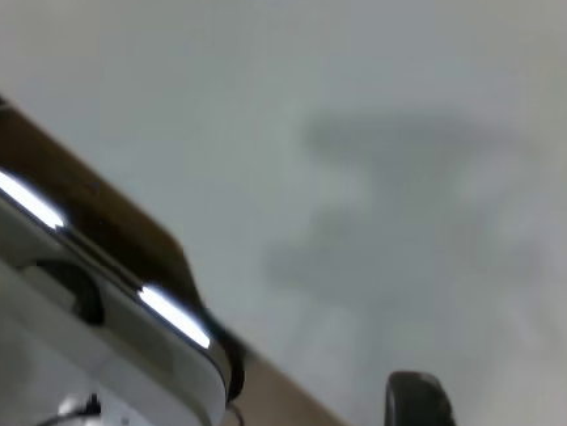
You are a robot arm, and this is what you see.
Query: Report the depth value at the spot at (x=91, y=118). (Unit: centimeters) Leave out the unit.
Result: 49.4
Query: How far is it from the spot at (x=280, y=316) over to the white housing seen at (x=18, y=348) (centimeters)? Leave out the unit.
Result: 40.2
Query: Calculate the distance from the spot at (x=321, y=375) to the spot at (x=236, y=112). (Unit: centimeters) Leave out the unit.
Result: 17.5
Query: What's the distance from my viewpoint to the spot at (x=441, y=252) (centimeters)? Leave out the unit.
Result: 49.5
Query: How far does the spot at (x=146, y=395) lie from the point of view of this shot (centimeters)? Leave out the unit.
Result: 81.7
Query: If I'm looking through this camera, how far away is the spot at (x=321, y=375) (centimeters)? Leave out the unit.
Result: 50.8
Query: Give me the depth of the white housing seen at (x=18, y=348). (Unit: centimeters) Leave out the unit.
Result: 79.8
